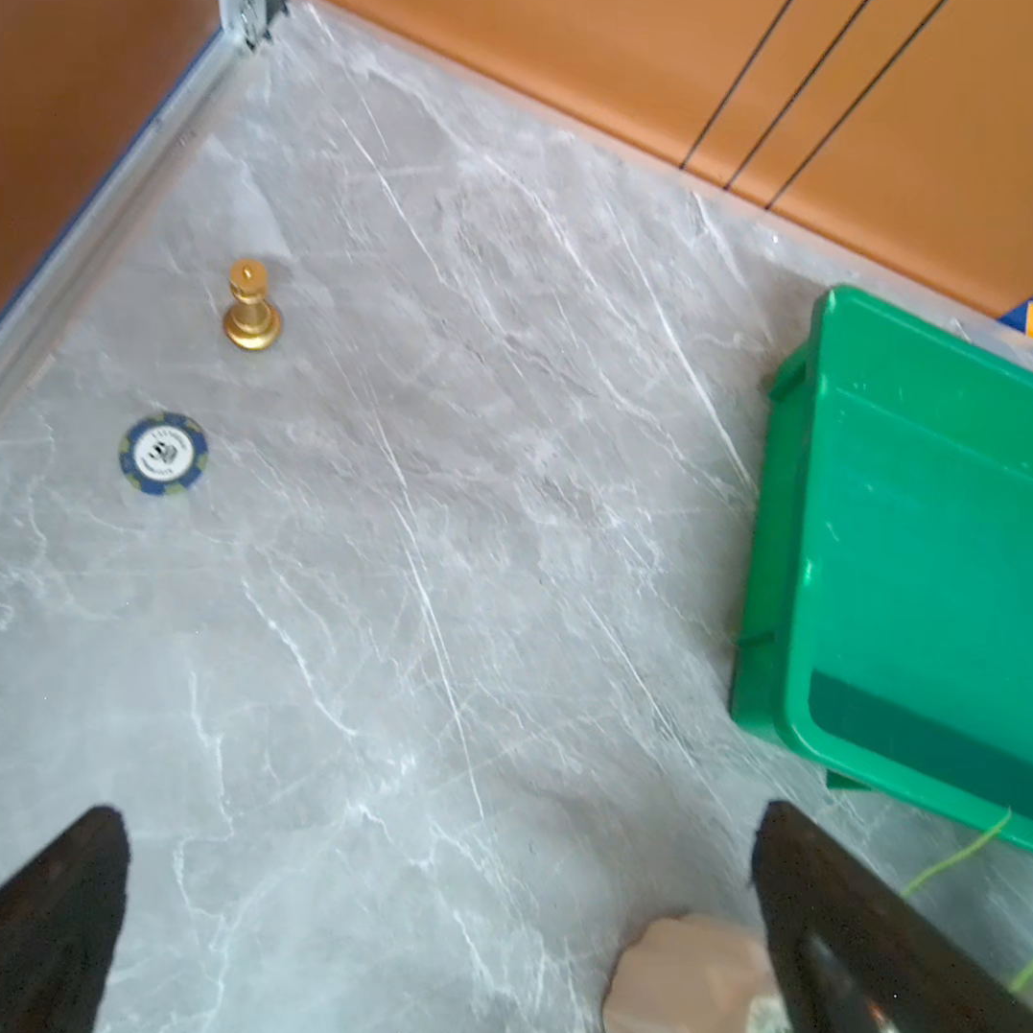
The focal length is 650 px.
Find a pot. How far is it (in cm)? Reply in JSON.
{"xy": [691, 986], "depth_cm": 23.6}
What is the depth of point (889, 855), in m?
0.320
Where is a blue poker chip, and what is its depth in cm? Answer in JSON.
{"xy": [163, 454], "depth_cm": 31.5}
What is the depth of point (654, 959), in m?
0.260
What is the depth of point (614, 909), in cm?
28.6
